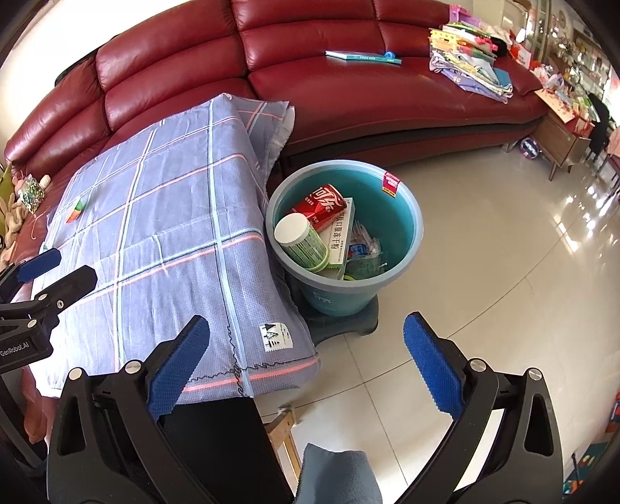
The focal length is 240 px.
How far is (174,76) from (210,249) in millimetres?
984

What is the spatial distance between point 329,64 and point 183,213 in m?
0.836

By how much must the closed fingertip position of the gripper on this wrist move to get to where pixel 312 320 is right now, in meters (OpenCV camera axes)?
(0.012, 0.125, 0.398)

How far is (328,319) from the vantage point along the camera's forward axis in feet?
1.745

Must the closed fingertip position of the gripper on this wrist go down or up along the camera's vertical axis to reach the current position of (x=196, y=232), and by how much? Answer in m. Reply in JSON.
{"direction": "up", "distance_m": 0.058}

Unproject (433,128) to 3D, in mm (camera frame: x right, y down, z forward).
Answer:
(466, -443, 700)

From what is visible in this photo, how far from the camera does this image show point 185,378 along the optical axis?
0.260 ft

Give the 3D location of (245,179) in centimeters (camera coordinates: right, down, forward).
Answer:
(-8.7, -10.1, 32.2)

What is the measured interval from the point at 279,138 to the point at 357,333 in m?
0.583

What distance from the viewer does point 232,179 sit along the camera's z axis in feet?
1.038

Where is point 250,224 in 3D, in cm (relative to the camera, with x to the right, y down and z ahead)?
(-6.6, -3.0, 27.6)

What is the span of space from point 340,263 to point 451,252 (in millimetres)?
625

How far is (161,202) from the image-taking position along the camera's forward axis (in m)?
0.315

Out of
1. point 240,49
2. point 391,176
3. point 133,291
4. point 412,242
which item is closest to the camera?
point 133,291

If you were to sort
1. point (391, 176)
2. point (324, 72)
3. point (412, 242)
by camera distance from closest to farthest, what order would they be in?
point (412, 242), point (391, 176), point (324, 72)

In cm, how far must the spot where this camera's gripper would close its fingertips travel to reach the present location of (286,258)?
18.2

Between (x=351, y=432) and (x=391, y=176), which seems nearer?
(x=391, y=176)

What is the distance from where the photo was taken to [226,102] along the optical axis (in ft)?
1.540

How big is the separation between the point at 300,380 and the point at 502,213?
1.149 meters

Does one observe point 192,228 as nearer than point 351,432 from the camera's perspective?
Yes

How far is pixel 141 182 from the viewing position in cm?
35.3

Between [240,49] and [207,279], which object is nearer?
[207,279]

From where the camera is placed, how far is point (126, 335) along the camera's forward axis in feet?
0.700

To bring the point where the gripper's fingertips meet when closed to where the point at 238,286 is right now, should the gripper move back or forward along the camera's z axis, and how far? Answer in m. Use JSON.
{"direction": "forward", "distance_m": 0.108}

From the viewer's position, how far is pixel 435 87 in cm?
63.1

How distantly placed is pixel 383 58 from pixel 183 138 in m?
0.875

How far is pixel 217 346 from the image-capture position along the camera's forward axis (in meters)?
0.207
